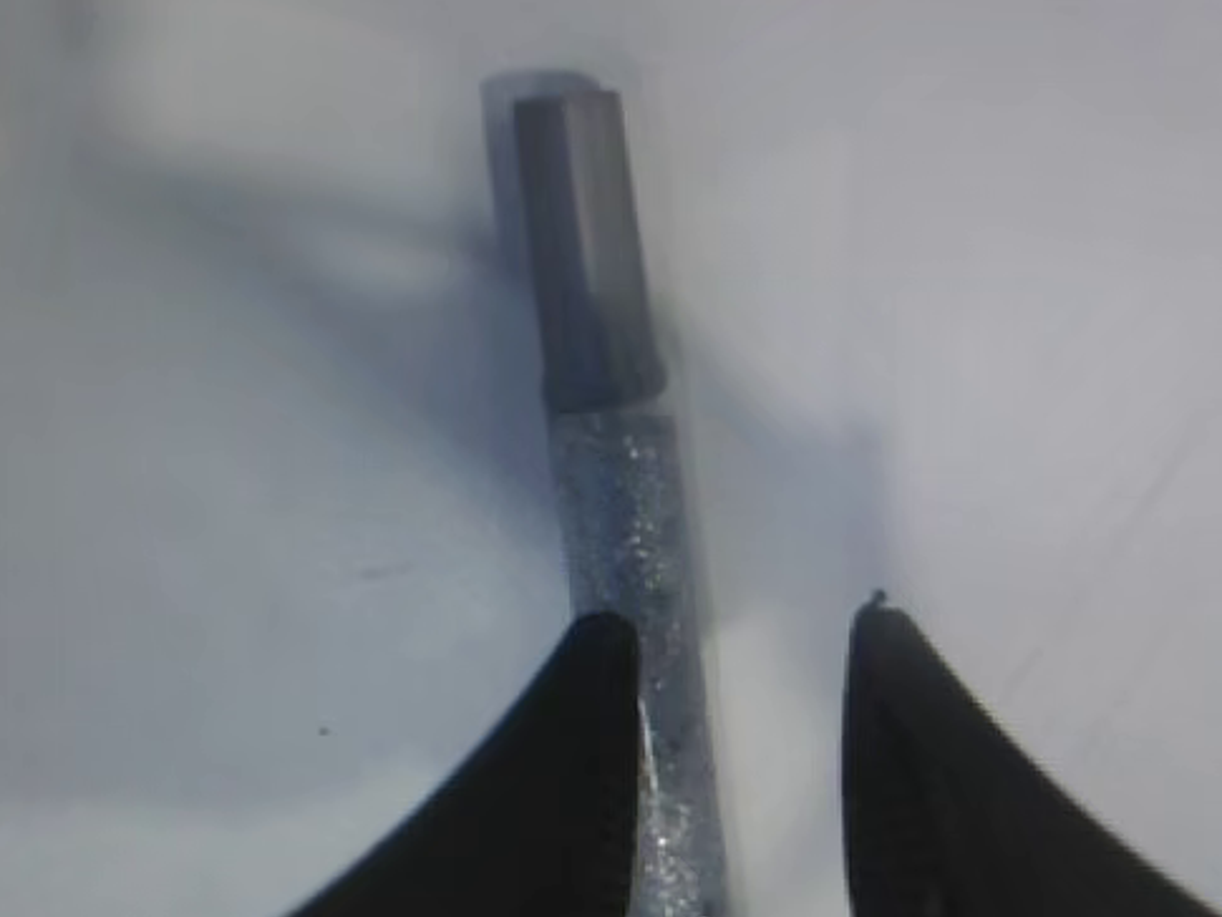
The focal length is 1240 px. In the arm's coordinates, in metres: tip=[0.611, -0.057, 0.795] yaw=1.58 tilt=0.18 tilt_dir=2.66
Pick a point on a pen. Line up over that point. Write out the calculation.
Pen: pixel (600, 492)
Where the gripper would land: (722, 591)
Gap right in the picture ≈ -0.014 m
Gap up in the picture ≈ 0.015 m
Picture right, in the arm's axes = (cos(yaw), sin(yaw)) = (cos(1.58), sin(1.58)) = (-0.009, 1.000)
Picture up, in the arm's axes = (-sin(yaw), cos(yaw)) = (-1.000, -0.009)
Move = gap right · picture right + gap up · picture up = -0.014 · (-0.009, 1.000) + 0.015 · (-1.000, -0.009) = (-0.015, -0.014) m
Goal = tip + move = (0.611, -0.057) + (-0.015, -0.014) = (0.596, -0.071) m
Distance to move = √((-0.015)² + (-0.014)²) = 0.021 m
Lined up to begin with (within 0.02 m)? 0.021 ≥ 0.02, so no
